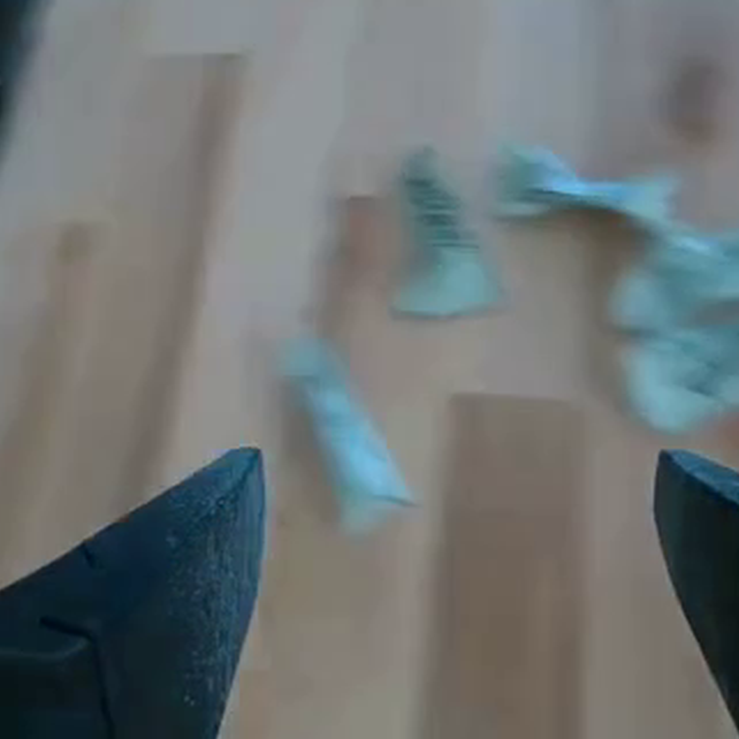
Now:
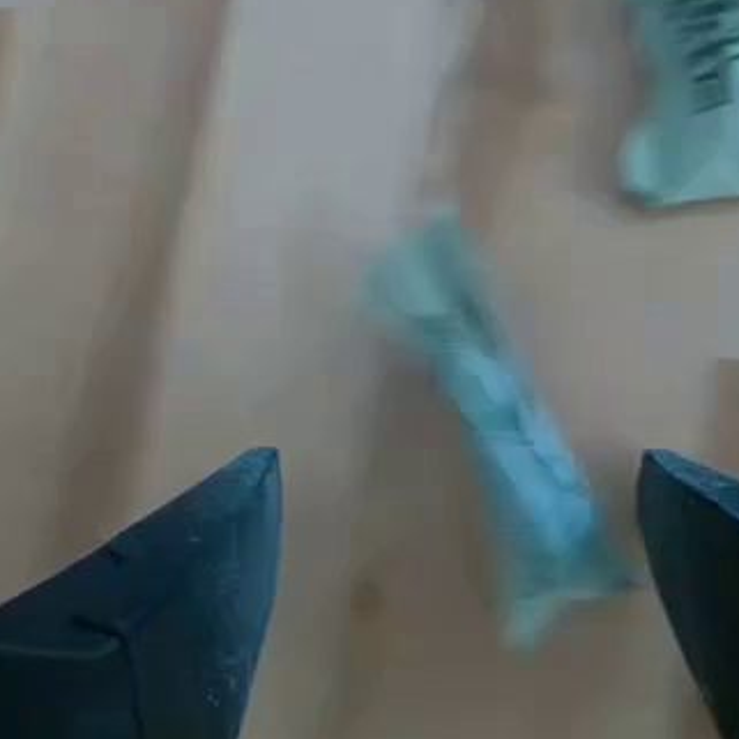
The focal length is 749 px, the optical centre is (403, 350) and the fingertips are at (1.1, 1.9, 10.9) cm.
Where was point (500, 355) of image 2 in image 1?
[342, 392]
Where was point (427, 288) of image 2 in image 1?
[308, 362]
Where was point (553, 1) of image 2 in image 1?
[375, 216]
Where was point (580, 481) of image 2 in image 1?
[384, 453]
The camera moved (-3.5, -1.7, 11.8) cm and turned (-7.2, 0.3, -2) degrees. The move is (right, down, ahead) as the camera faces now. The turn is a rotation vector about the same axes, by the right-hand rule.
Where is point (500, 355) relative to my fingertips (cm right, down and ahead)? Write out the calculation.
In image 1: (342, 392)
Lens distortion: small
Without the rotation = (342, 392) rotated by (7.2, -0.3, 2) degrees = (338, 296)
Parallax in x = 338 - 500 = -162 px
Pixels from centre = 338 - 403 = -65 px
Depth = (focal length * move right - pixels from centre * move ahead) / parallax = (749 * (-3.5) - (-65) * 11.8) / (-162) = (-2621.5 - (-767)) / (-162) = -1854.5 / (-162) = 11.4 cm
Right of the camera = (x - centre x) * depth / focal length = (500 - 403) * 11.4 / 749 = 1.5 cm
Down from the camera = (y - centre y) * depth / focal length = (355 - 350) * 11.4 / 749 = 0.1 cm
From the fingertips = (right, down, depth) - fingertips = (1.5, 0.1, 11.4) - (1.1, 1.9, 10.9) = (0.4, -1.8, 0.5) cm
Is that point where the fingertips would close? maybe
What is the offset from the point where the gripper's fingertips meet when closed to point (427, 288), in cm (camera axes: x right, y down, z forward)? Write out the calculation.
In image 1: (308, 362)
Lens distortion: small
Without the rotation = (308, 362) rotated by (7.2, -0.3, 2) degrees = (305, 264)
Parallax in x = 305 - 427 = -122 px
Pixels from centre = 305 - 403 = -98 px
Depth = (focal length * move right - pixels from centre * move ahead) / parallax = (749 * (-3.5) - (-98) * 11.8) / (-122) = (-2621.5 - (-1156.4)) / (-122) = -1465.1 / (-122) = 12.0 cm
Right of the camera = (x - centre x) * depth / focal length = (427 - 403) * 12.0 / 749 = 0.4 cm
Down from the camera = (y - centre y) * depth / focal length = (288 - 350) * 12.0 / 749 = -1.0 cm
From the fingertips = (right, down, depth) - fingertips = (0.4, -1.0, 12.0) - (1.1, 1.9, 10.9) = (-0.7, -2.9, 1.1) cm
Is that point where the fingertips would close? no
